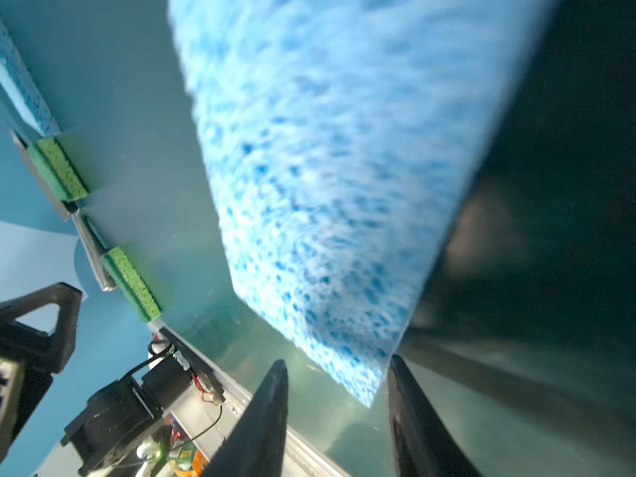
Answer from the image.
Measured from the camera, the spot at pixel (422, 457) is 6 centimeters away.
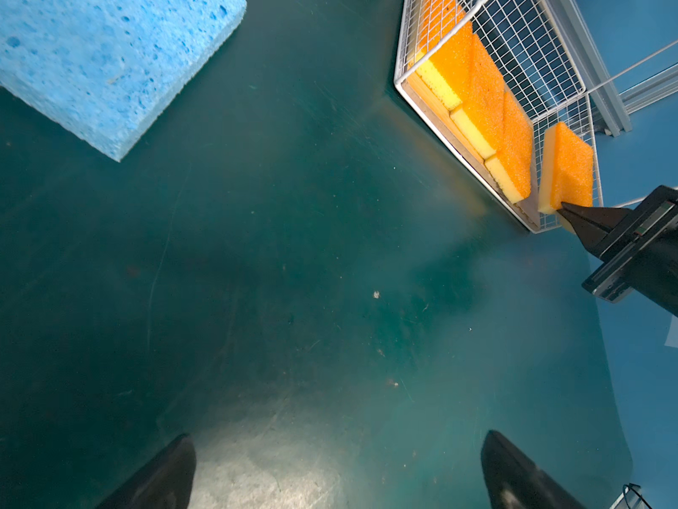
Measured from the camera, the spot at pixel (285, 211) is 17 centimeters away.
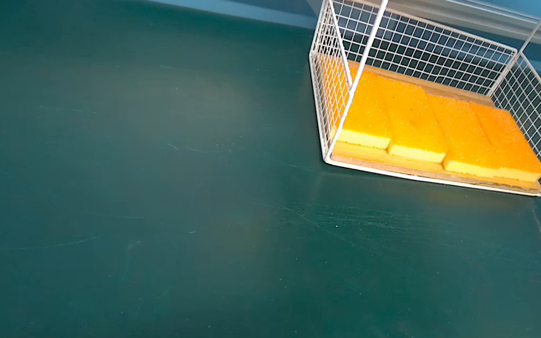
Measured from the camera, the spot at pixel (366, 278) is 28 centimeters away.
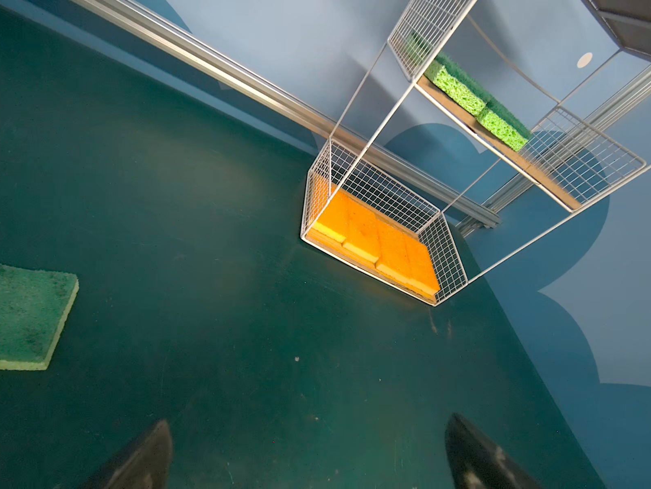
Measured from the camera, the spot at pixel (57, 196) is 25 centimeters away.
